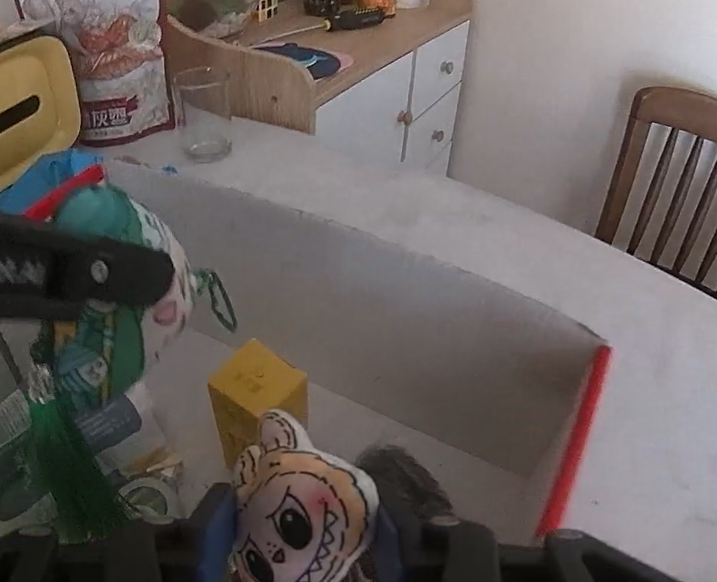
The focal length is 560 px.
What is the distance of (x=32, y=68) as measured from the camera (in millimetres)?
405

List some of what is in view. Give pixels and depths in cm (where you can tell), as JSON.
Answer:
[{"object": "small monster-face plush", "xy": [298, 538], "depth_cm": 11.9}, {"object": "green tassel", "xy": [75, 478], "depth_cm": 17.6}, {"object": "yellow carton", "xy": [253, 395]}, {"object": "box", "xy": [574, 410]}, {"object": "charm", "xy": [125, 304]}]

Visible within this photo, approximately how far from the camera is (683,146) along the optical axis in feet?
2.841

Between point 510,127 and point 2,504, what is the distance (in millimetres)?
1084

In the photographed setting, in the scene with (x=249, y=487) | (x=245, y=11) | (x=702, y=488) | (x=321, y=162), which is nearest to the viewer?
(x=249, y=487)

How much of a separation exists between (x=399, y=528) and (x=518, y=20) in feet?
3.453

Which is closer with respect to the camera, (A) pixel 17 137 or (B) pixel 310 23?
(A) pixel 17 137

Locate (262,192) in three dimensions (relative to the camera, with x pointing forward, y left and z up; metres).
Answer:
(0.465, 0.079, 0.083)

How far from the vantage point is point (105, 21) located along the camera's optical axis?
1.456 feet

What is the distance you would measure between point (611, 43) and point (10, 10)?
940 millimetres

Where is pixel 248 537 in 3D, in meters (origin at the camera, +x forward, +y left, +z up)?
(0.122, 0.026, -0.058)

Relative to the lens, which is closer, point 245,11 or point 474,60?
point 245,11

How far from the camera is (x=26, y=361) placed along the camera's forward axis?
275mm

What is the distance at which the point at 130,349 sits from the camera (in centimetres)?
18.7

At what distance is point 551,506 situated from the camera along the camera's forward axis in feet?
0.519

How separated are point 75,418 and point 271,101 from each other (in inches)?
17.79

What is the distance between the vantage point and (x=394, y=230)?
17.11 inches

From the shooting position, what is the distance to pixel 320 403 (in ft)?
1.002
